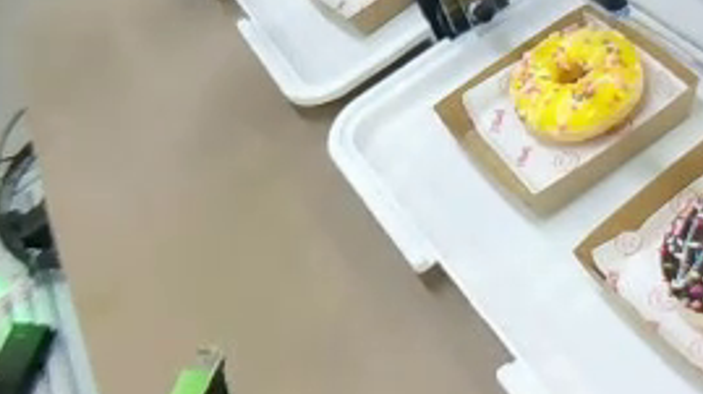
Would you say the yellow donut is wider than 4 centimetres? yes
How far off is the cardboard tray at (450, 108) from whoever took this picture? 67.2 centimetres
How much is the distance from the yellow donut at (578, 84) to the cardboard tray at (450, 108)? 9.5 centimetres
